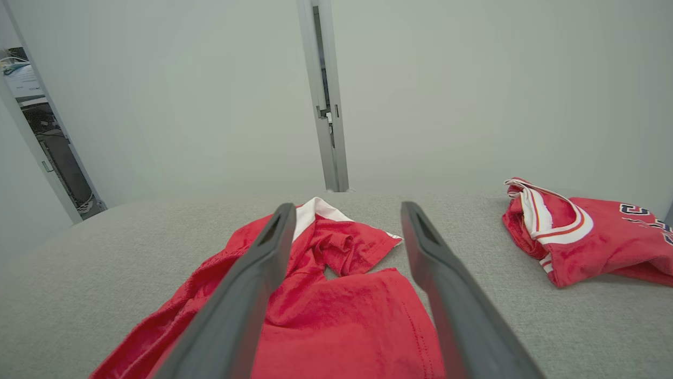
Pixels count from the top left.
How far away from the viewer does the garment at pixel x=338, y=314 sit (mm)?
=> 246 mm.
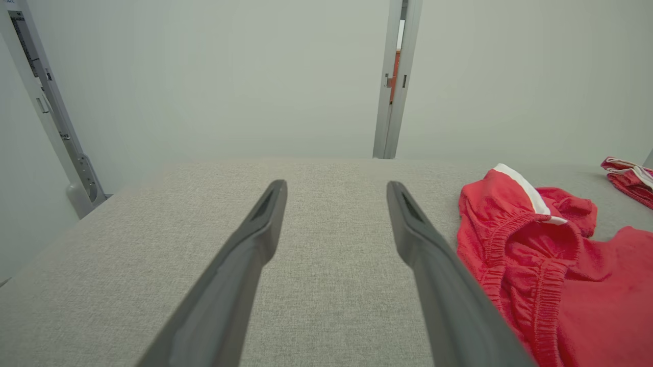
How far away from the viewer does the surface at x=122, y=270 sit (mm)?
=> 248 mm.
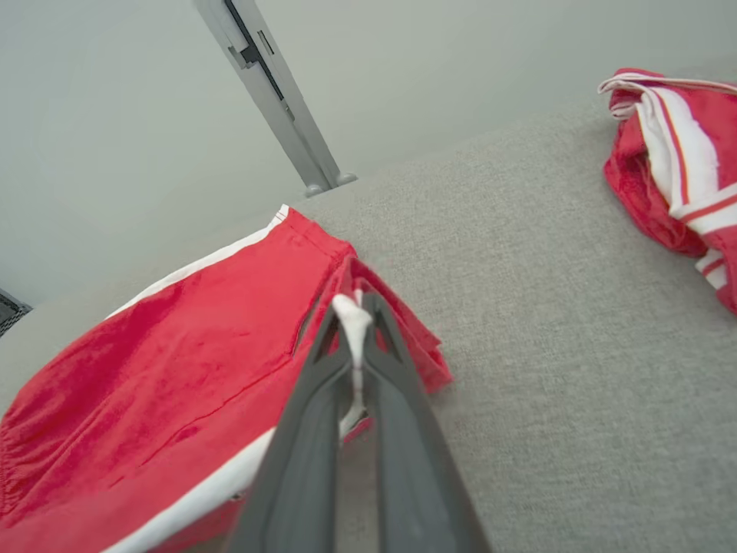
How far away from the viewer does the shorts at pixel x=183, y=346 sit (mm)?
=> 282 mm.
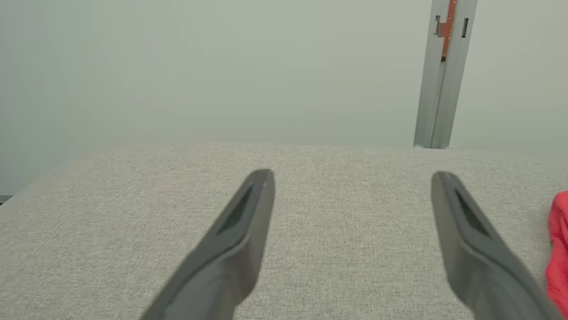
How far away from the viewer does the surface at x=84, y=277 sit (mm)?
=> 308 mm.
